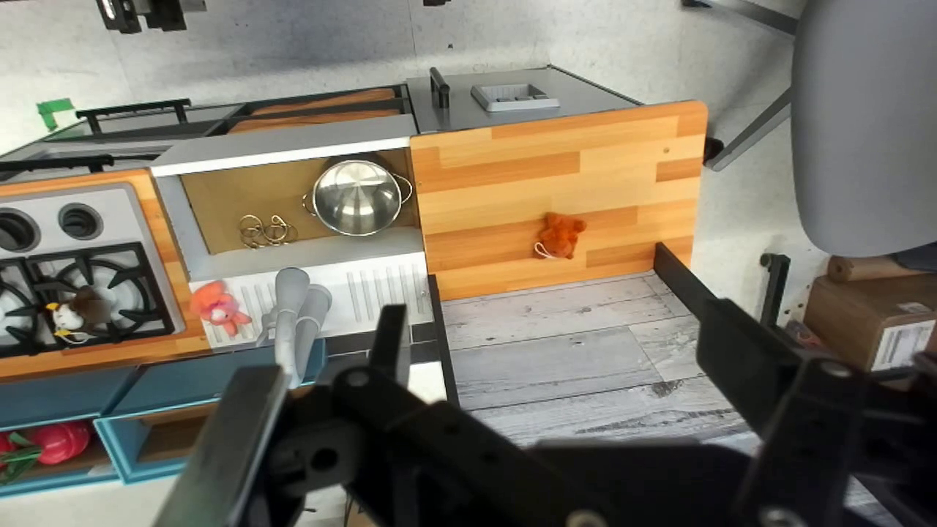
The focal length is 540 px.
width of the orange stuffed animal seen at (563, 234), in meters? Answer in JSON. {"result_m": 0.054}
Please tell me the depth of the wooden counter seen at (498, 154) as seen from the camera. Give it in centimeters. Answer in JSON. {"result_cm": 69.3}
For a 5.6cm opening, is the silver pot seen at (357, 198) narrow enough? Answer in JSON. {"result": false}
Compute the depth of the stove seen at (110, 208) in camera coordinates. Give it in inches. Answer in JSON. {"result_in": 25.9}
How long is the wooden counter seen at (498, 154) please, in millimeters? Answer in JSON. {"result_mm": 390}
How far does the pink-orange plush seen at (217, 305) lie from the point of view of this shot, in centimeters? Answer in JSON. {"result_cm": 73.0}
